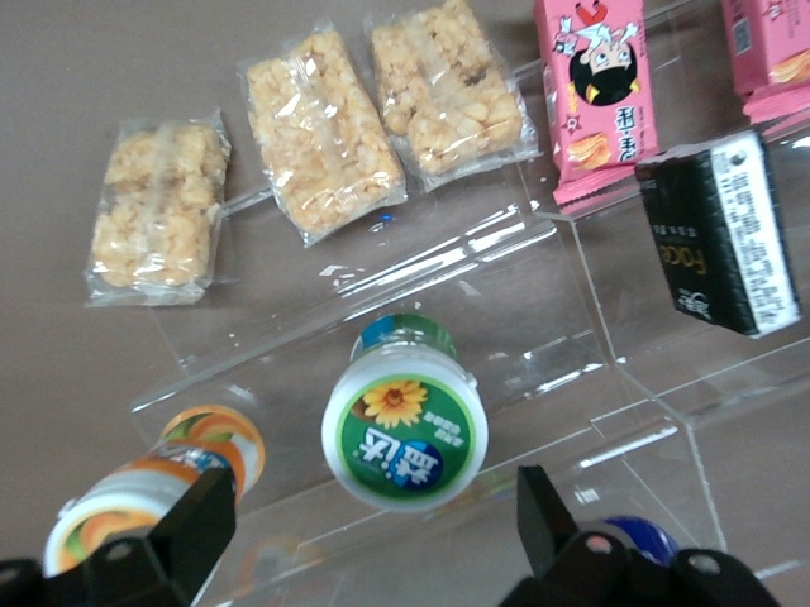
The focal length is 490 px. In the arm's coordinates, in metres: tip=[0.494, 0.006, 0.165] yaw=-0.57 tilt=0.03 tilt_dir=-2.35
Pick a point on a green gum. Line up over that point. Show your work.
Green gum: at (405, 430)
Where the gripper would land: (381, 464)
Gap right in the picture: about 0.008 m
Gap up in the picture: about 0.012 m
Picture right, in the arm's axes = (cos(yaw), sin(yaw)) = (cos(-0.57), sin(-0.57)) = (0.842, -0.540)
Picture up, in the arm's axes = (-sin(yaw), cos(yaw)) = (0.540, 0.842)
Move = gap right * picture right + gap up * picture up = 0.008 * (0.842, -0.540) + 0.012 * (0.540, 0.842) = (0.013, 0.006) m
Goal = tip + move = (0.494, 0.006) + (0.013, 0.006) = (0.507, 0.012) m
Length of the move = sqrt(0.013^2 + 0.006^2) = 0.014 m
Already lined up (within 0.02 m)? 0.014 < 0.02, so yes
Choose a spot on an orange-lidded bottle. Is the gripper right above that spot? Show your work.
Orange-lidded bottle: at (158, 487)
Where the gripper would land: (381, 464)
Gap right in the picture: about -0.078 m
Gap up in the picture: about -0.010 m
Picture right, in the arm's axes = (cos(yaw), sin(yaw)) = (cos(-0.57), sin(-0.57)) = (0.842, -0.540)
Picture up, in the arm's axes = (-sin(yaw), cos(yaw)) = (0.540, 0.842)
Move = gap right * picture right + gap up * picture up = -0.078 * (0.842, -0.540) + (-0.010) * (0.540, 0.842) = (-0.071, 0.034) m
Goal = tip + move = (0.494, 0.006) + (-0.071, 0.034) = (0.423, 0.040) m
Length of the move = sqrt((-0.071)^2 + 0.034^2) = 0.079 m
Lined up (within 0.02 m)? 0.079 >= 0.02, so no
